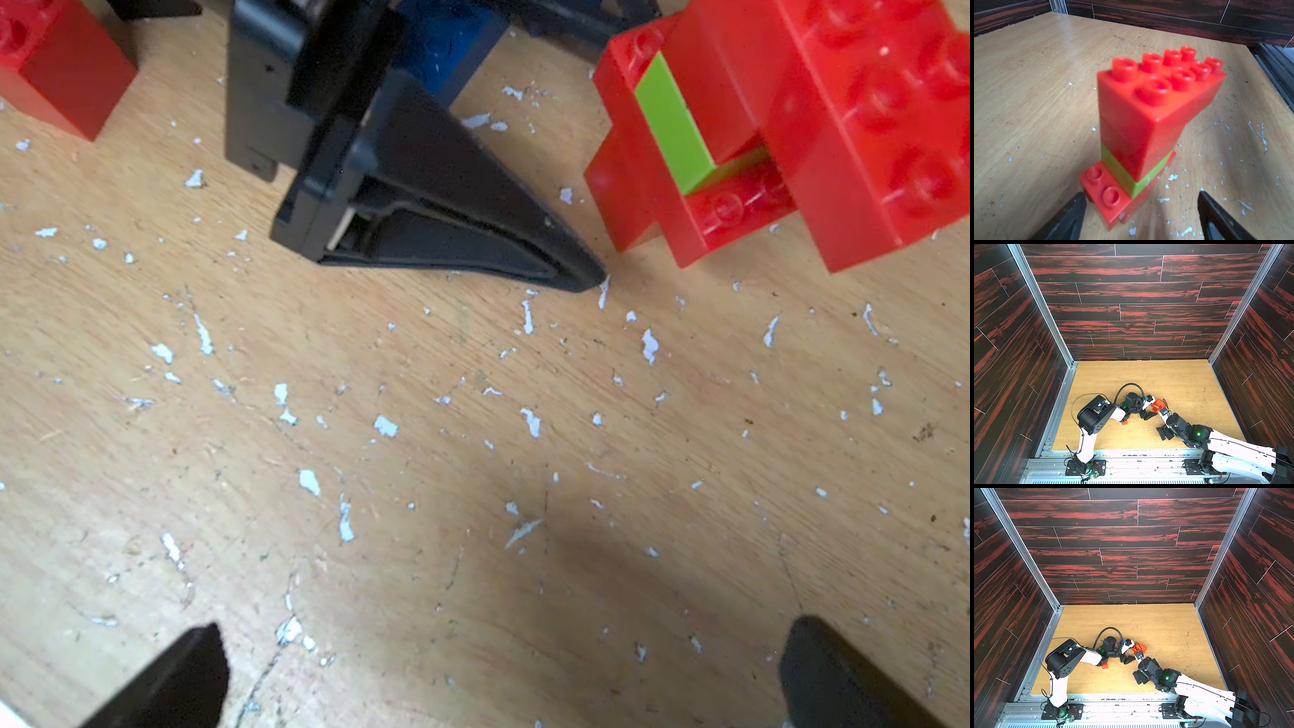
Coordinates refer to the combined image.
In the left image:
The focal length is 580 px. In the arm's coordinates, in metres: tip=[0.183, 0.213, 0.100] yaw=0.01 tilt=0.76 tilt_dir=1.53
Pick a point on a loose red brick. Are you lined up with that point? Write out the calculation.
Loose red brick: pixel (33, 44)
Where the gripper would land if it went straight down: (478, 587)
Error right in the image ≈ -0.145 m
Error up in the image ≈ 0.151 m
Image right, in the arm's axes = (cos(yaw), sin(yaw)) = (cos(0.01), sin(0.01)) = (1.000, 0.010)
Image up, in the arm's axes = (-sin(yaw), cos(yaw)) = (-0.010, 1.000)
Move = error right * image right + error up * image up = -0.145 * (1.000, 0.010) + 0.151 * (-0.010, 1.000) = (-0.147, 0.150) m
Goal = tip + move = (0.183, 0.213) + (-0.147, 0.150) = (0.036, 0.363) m
Length of the move = sqrt((-0.147)^2 + 0.150^2) = 0.210 m
Lined up (within 0.02 m)? 0.210 >= 0.02, so no
